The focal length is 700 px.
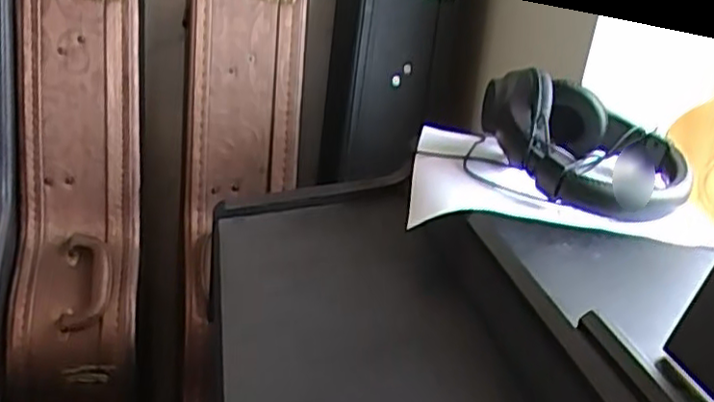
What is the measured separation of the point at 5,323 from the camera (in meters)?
0.90

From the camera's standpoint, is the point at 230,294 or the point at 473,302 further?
the point at 230,294

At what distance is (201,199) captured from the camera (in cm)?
104.4

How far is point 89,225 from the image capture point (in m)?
0.98

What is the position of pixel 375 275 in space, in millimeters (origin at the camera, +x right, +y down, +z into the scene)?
(15, 61, 572)

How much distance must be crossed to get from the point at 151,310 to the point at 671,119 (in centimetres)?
91.9

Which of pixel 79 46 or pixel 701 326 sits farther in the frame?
pixel 79 46

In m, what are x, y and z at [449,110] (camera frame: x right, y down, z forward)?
(0.163, -0.159, 1.231)

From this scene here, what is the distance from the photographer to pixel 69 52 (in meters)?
0.96

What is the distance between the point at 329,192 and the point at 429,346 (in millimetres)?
286

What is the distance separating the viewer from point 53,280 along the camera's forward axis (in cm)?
98.2

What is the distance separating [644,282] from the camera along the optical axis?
50.0cm

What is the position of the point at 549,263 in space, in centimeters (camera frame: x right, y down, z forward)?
(13.9, 4.5, 50.6)

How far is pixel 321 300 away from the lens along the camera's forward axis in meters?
0.57

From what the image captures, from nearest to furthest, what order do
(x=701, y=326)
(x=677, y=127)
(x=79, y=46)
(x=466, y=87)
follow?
1. (x=701, y=326)
2. (x=677, y=127)
3. (x=79, y=46)
4. (x=466, y=87)

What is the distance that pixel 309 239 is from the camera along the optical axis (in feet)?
2.10

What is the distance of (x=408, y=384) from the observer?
1.533 ft

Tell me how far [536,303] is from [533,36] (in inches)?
35.19

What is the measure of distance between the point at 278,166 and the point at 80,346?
0.37 m

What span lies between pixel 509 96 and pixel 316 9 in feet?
1.75

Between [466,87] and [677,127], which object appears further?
[466,87]

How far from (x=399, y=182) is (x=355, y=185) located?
0.05 metres

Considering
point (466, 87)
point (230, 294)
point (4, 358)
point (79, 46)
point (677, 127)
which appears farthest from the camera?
point (466, 87)
